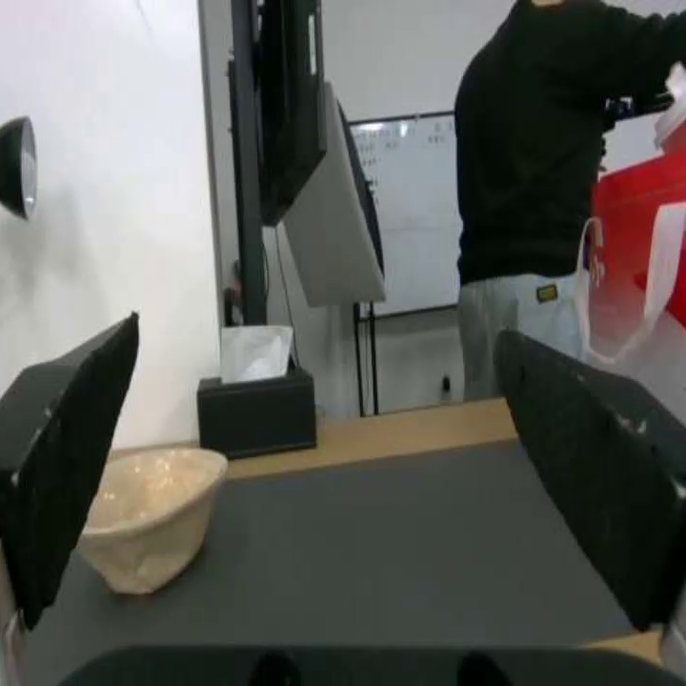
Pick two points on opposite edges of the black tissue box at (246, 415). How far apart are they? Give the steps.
Physical size ≈ 19.5 cm
Endpoints: (199, 421), (314, 409)
Apparent size = sqrt((314 - 199)^2 + (421 - 409)^2) = 116 px
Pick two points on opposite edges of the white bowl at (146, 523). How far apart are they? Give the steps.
Physical size ≈ 15.8 cm
Endpoints: (122, 593), (173, 450)
Apparent size = sqrt((173 - 122)^2 + (593 - 450)^2) = 152 px
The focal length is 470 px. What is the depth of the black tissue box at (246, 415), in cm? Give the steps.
Distance from the camera = focal length * physical size / apparent size = 470 * 19.5 / 116 = 79.0 cm
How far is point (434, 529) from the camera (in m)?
0.492
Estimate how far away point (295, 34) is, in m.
0.891
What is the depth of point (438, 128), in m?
2.982
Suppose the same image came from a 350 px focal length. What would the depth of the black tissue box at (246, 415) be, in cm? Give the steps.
Distance from the camera = focal length * physical size / apparent size = 350 * 19.5 / 116 = 58.8 cm
